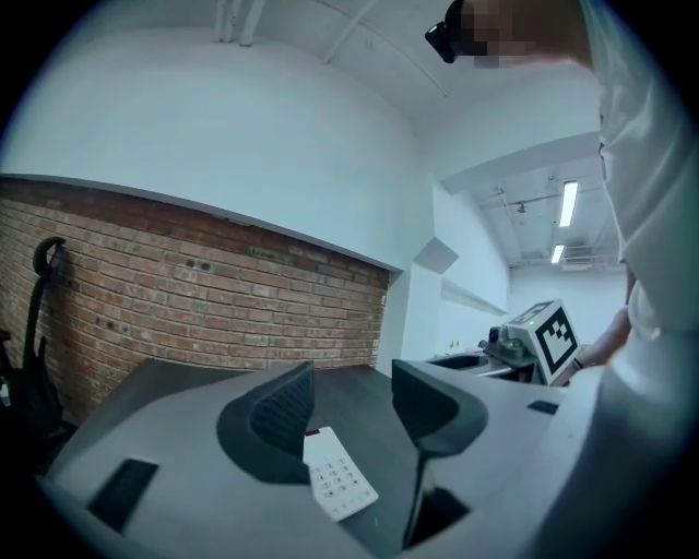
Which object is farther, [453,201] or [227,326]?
[453,201]

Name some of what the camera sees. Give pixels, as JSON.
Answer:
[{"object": "telephone", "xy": [340, 476]}]

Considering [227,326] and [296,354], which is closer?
[227,326]

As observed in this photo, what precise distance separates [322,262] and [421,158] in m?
1.302

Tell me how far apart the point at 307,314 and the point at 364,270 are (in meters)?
0.451

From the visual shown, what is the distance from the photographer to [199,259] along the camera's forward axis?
558 mm

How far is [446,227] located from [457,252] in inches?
8.75

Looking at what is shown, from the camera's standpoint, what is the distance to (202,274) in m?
0.566

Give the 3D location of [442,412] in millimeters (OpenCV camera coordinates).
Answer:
(37, 52, 49)

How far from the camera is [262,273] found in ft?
2.345

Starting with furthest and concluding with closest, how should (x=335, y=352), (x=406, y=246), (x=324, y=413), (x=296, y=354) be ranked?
(x=406, y=246), (x=335, y=352), (x=296, y=354), (x=324, y=413)

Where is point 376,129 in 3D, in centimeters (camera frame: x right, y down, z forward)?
(19.7, -115.7, 98.3)

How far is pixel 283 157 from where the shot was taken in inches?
24.80

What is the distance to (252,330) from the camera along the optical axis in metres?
0.678

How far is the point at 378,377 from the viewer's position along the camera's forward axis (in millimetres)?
844

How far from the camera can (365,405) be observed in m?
0.556

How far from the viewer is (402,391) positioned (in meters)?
0.078

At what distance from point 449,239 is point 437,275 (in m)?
0.299
